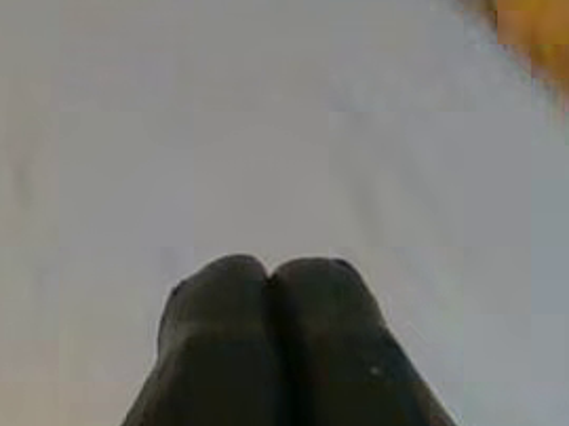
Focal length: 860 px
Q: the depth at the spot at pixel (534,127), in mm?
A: It's roughly 585 mm from the lens.
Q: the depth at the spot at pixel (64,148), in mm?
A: It's roughly 511 mm from the lens.
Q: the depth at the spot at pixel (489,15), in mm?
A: It's roughly 769 mm from the lens.
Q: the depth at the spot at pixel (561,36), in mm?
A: It's roughly 696 mm from the lens.
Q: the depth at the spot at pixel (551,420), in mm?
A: It's roughly 350 mm from the lens.
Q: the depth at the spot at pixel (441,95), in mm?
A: It's roughly 622 mm from the lens.
